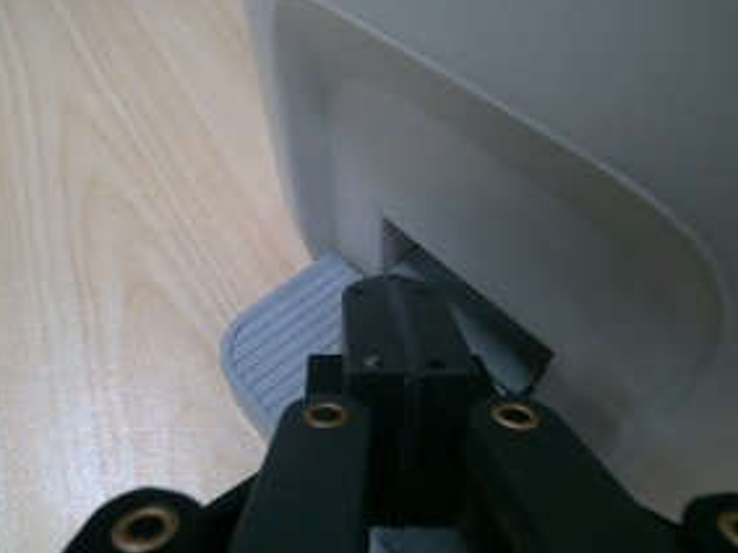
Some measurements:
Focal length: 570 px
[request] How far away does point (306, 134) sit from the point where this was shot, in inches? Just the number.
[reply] 4.2
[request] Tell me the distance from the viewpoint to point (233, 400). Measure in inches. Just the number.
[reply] 4.8
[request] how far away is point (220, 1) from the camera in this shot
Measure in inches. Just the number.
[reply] 8.8
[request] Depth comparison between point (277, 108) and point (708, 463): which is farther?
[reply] point (277, 108)
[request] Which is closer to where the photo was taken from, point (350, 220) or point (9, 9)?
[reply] point (350, 220)
